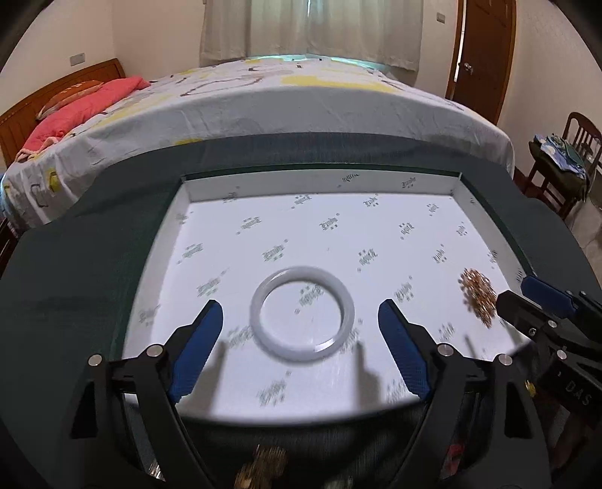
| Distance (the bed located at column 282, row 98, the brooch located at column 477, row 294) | 16.7 inches. |
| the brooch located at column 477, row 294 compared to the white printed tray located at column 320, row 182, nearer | The brooch. |
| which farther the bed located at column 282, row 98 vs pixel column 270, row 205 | The bed located at column 282, row 98. |
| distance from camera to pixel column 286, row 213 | 8.6 inches. |
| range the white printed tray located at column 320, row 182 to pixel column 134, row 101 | 34.1 inches. |
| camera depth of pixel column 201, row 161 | 12.6 inches. |
